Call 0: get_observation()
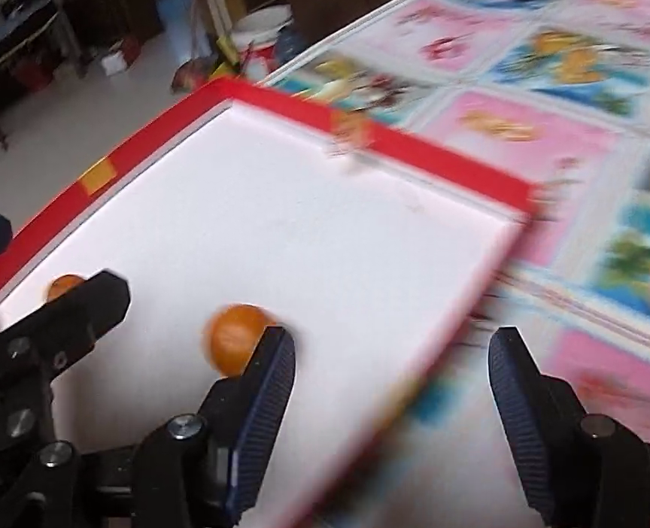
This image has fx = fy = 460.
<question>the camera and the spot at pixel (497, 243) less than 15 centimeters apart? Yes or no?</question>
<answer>no</answer>
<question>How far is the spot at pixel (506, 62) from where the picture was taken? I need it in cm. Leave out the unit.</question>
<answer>33.2</answer>
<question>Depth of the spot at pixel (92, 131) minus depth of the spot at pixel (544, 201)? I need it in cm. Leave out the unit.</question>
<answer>203.1</answer>
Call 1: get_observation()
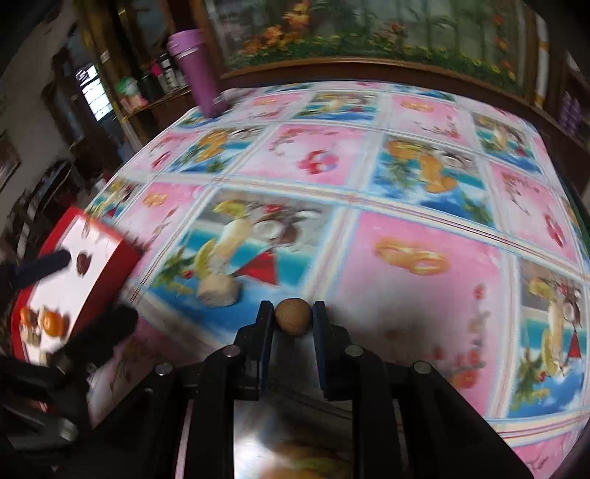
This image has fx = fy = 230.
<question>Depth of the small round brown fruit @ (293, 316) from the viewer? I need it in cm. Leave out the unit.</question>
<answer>11.0</answer>
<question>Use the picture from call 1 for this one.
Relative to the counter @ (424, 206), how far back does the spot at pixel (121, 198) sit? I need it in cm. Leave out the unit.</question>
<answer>12.2</answer>
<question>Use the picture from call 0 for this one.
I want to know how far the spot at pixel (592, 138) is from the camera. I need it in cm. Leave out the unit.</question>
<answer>25.1</answer>
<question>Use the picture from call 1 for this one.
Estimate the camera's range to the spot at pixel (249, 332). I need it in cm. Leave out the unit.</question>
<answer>9.2</answer>
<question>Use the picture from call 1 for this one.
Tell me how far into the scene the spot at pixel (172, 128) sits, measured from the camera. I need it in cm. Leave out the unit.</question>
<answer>40.2</answer>
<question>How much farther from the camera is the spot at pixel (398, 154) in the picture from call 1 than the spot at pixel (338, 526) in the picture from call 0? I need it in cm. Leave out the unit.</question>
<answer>5.2</answer>
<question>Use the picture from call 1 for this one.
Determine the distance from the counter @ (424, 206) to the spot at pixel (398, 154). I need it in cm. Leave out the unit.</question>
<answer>8.1</answer>
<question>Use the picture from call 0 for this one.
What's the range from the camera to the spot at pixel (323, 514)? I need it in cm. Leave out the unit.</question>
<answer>16.1</answer>
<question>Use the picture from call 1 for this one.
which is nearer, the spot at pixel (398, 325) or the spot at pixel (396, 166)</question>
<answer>spot at pixel (398, 325)</answer>
